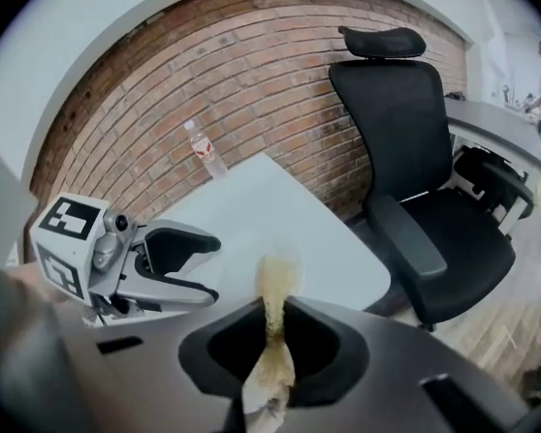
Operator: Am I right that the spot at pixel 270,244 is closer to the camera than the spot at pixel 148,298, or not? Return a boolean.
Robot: False
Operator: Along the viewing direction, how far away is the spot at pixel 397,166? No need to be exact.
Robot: Approx. 417 millimetres.
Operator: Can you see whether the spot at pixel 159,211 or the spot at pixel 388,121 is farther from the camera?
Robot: The spot at pixel 159,211.
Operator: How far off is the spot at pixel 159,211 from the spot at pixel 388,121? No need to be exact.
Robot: Approx. 994 millimetres.
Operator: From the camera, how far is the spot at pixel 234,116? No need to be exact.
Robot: Approx. 486 millimetres.
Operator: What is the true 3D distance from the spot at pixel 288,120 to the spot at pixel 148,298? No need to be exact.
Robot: Approx. 663 millimetres.
